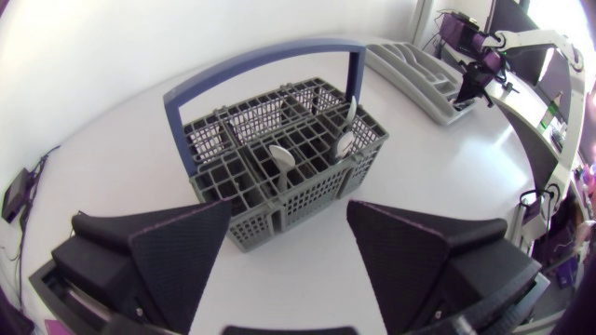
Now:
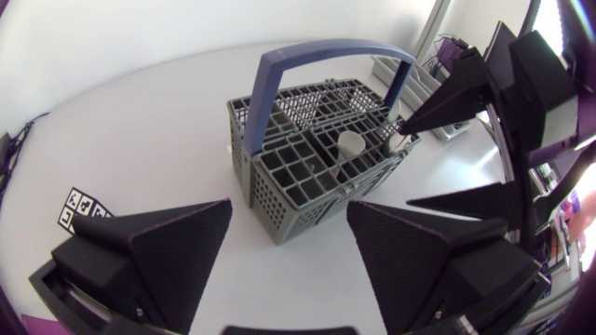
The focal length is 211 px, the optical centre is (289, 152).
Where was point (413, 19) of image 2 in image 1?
[404, 0]
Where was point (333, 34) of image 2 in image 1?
[321, 28]
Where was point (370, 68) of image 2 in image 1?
hidden
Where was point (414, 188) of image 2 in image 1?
[403, 185]
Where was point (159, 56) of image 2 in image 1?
[149, 81]
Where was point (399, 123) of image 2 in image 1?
[361, 120]
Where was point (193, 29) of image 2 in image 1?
[175, 50]
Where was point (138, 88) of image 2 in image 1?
[132, 115]
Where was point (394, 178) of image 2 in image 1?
[377, 176]
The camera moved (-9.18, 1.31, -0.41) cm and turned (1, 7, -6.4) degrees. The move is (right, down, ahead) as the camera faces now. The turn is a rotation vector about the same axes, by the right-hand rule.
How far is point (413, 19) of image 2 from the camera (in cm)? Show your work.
In image 1: (404, 0)
Lens distortion: too large to triangulate
Depth ≈ 93.1 cm
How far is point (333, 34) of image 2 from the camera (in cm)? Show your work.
In image 1: (321, 28)
Lens distortion: too large to triangulate
Depth ≈ 76.5 cm
